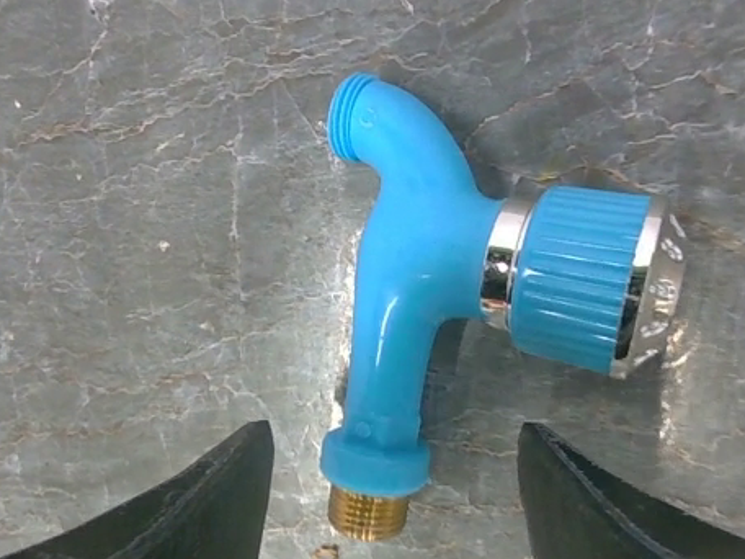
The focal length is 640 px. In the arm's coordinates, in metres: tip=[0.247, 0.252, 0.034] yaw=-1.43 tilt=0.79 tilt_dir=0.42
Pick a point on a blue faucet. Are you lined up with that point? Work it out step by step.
Blue faucet: pixel (572, 268)
Where the gripper would land, going straight down: (397, 436)
Gap right in the picture: about 0.039 m
Gap up in the picture: about 0.039 m
Picture right, in the arm's axes = (cos(yaw), sin(yaw)) = (cos(-1.43), sin(-1.43)) = (0.140, -0.990)
Picture up, in the arm's axes = (-sin(yaw), cos(yaw)) = (0.990, 0.140)
Move = gap right * picture right + gap up * picture up = 0.039 * (0.140, -0.990) + 0.039 * (0.990, 0.140) = (0.044, -0.033) m
Goal = tip + move = (0.247, 0.252) + (0.044, -0.033) = (0.291, 0.219) m
Length of the move = sqrt(0.044^2 + (-0.033)^2) = 0.055 m
Lined up (within 0.02 m)? 0.055 >= 0.02, so no
